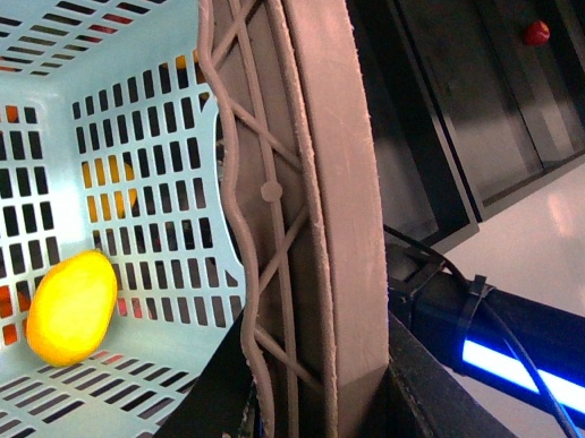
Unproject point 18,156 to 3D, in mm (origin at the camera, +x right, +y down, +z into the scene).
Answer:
(-195, -44, 310)

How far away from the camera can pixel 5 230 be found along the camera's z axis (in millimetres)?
299

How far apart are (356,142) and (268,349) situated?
3.5cm

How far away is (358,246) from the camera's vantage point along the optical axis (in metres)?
0.069

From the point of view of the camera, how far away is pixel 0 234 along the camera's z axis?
0.296 m

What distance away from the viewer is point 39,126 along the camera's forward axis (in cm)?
32.1

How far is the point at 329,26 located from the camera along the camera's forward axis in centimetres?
6.8

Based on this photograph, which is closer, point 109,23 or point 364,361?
point 364,361

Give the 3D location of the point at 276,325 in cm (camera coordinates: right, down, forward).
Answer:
(-0.3, 1.7, 7.2)

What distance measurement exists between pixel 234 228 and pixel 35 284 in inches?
11.77

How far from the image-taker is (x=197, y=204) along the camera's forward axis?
0.304 meters

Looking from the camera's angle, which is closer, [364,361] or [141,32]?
[364,361]

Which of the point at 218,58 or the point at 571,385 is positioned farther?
the point at 571,385

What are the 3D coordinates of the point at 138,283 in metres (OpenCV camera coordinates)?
(-0.112, 0.047, 0.327)

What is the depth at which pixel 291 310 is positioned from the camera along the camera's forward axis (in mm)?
67

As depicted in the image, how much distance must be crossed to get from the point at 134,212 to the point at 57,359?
0.368 feet

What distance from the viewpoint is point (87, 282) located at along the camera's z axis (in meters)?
0.309

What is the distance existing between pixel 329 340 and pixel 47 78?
0.328 meters

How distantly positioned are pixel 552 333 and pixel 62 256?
0.327 m

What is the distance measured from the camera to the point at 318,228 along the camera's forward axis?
64mm

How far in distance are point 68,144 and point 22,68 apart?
0.063m
